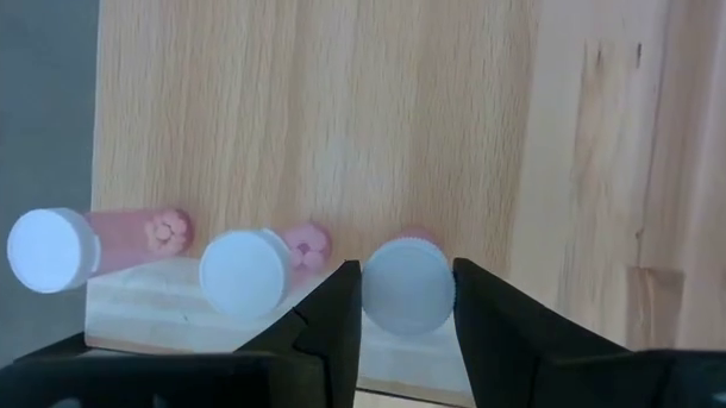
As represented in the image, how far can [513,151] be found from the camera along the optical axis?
0.154m

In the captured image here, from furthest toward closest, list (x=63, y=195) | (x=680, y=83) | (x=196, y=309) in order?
(x=63, y=195), (x=680, y=83), (x=196, y=309)

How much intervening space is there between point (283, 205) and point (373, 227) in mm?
41

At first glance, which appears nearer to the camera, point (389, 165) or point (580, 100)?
point (389, 165)

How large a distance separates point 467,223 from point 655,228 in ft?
0.696

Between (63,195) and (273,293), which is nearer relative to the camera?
(273,293)

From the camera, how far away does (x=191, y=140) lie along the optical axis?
17.6cm

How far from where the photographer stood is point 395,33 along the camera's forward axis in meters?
0.159

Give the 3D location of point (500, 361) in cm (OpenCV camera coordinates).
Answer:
(2.6, 3.0, 7.3)

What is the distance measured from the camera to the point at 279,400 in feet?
0.137

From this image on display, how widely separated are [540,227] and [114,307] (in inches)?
11.02

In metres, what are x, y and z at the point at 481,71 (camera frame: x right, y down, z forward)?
(0.048, -0.053, 0.155)

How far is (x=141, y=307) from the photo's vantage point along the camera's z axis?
183 mm

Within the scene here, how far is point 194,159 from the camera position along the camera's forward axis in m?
0.176

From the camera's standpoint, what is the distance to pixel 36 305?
123.6cm

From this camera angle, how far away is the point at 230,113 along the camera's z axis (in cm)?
17.2

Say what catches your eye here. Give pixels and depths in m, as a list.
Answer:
- pink bottle [406,283]: 0.102 m

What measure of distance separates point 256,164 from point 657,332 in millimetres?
313
